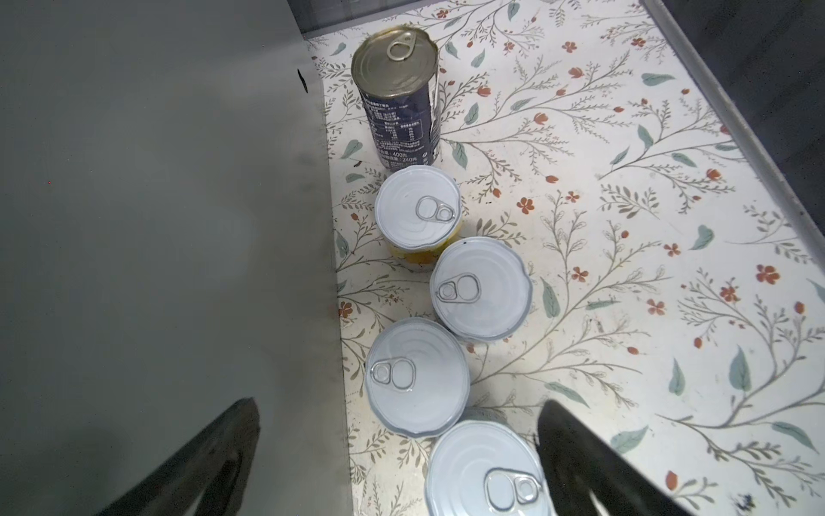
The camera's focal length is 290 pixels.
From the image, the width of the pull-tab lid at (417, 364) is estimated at 73 millimeters.
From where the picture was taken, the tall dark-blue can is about 243 millimeters away.
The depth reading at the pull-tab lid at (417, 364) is 208 millimeters.
